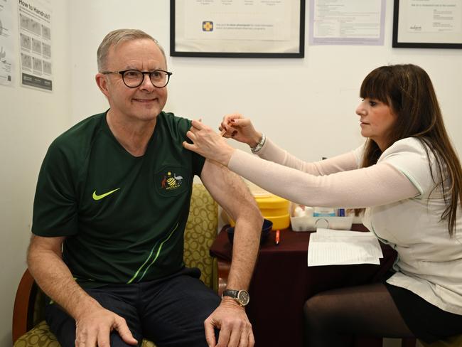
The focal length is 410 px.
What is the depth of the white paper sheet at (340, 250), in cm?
161.7
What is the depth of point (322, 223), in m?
1.939
